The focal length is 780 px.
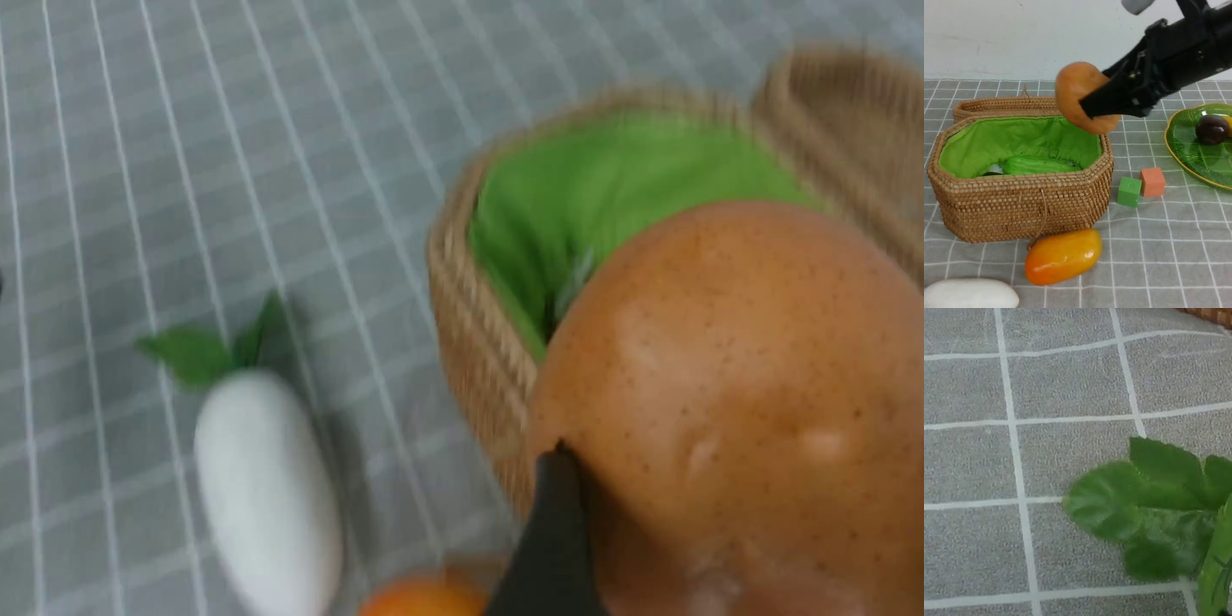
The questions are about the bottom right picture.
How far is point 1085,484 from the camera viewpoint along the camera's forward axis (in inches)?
10.12

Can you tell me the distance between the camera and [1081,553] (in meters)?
0.26

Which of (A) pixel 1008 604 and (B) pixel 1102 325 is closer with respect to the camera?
(A) pixel 1008 604

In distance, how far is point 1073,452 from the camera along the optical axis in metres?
0.29

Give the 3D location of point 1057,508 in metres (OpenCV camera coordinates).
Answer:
(-0.007, 0.016, 0.271)

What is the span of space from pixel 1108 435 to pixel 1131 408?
19mm

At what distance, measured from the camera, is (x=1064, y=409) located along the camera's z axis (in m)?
0.31

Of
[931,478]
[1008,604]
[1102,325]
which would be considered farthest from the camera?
[1102,325]

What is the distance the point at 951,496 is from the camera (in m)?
0.27

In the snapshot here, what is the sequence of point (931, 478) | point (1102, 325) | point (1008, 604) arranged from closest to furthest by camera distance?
point (1008, 604) → point (931, 478) → point (1102, 325)

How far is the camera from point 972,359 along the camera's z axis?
325mm

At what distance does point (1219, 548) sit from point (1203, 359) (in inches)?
5.07

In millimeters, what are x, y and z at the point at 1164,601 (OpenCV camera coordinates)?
(27, 44, 246)

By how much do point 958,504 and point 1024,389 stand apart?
6.6 cm

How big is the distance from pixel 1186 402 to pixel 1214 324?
2.35 inches

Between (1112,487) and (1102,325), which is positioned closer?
(1112,487)

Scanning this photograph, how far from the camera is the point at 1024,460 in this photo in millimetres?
286

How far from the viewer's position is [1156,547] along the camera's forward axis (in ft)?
0.81

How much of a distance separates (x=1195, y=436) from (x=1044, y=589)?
9.3cm

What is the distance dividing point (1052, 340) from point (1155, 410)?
60 mm

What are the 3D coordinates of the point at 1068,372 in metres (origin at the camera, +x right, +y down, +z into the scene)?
(-0.004, -0.037, 0.323)

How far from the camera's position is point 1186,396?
318mm

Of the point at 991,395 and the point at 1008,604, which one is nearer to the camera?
the point at 1008,604
